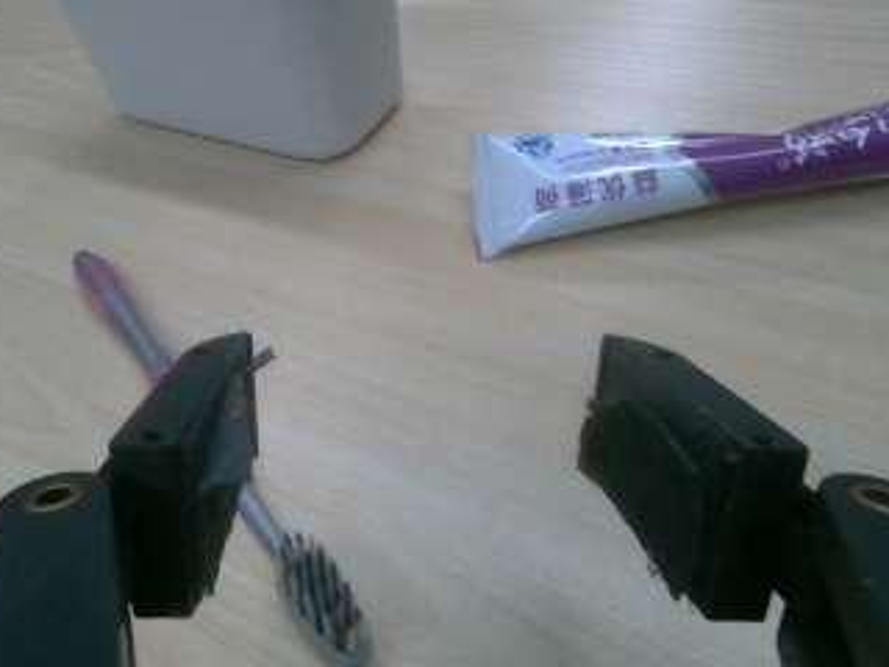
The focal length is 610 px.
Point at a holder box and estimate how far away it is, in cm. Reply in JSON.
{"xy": [240, 70], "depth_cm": 23.2}
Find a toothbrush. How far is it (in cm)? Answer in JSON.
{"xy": [262, 521], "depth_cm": 15.6}
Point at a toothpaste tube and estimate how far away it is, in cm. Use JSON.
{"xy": [712, 168], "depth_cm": 18.8}
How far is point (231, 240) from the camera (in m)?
0.232
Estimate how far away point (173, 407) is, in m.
0.073
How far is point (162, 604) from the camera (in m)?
0.069
